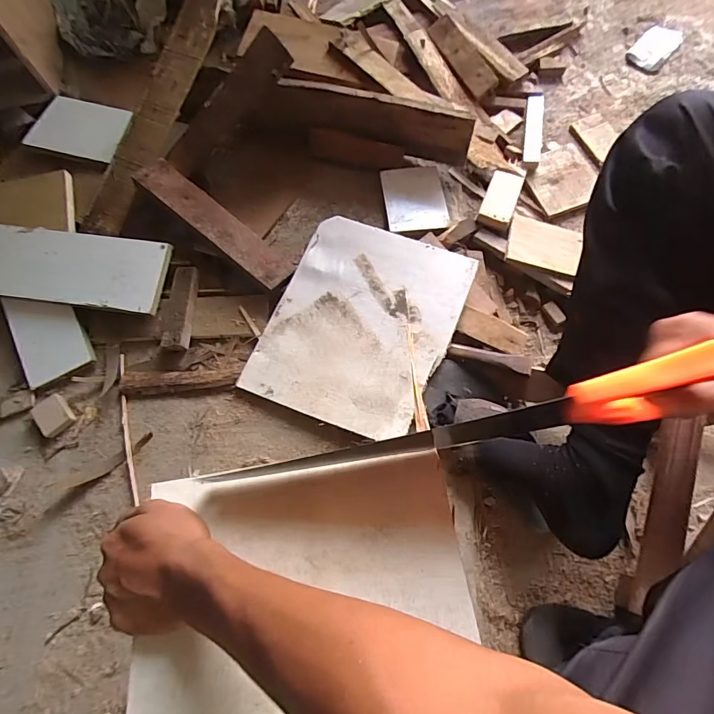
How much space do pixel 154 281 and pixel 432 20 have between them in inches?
29.72

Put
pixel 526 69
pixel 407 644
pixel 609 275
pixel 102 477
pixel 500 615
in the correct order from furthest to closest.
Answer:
pixel 526 69 > pixel 102 477 > pixel 500 615 > pixel 609 275 > pixel 407 644

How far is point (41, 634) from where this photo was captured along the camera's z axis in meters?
0.551

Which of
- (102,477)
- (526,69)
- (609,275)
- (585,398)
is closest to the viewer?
(585,398)

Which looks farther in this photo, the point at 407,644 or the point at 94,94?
the point at 94,94

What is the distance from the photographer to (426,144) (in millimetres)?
730

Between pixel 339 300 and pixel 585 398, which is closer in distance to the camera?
pixel 585 398

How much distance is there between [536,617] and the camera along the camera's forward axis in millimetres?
527

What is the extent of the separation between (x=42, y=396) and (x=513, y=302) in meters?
0.759

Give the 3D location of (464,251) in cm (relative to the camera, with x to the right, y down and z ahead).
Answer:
(17.2, -17.0, 68.4)

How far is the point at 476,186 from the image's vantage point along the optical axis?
30.77 inches

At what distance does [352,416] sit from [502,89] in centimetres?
70.6

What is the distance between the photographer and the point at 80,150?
0.812 meters

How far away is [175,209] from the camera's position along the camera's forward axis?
2.243 ft

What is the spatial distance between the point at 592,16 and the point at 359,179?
2.275ft

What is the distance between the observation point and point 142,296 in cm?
66.4

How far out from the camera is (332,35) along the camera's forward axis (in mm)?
814

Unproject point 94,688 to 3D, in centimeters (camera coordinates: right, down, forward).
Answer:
(-32.3, 40.9, 52.6)

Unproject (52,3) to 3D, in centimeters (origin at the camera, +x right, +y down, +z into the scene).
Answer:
(-63.7, -74.0, 89.1)

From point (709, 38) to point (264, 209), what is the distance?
0.992 metres

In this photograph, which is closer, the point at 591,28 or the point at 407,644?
the point at 407,644

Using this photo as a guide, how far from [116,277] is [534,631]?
76.2 centimetres

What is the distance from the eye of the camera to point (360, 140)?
0.747 m
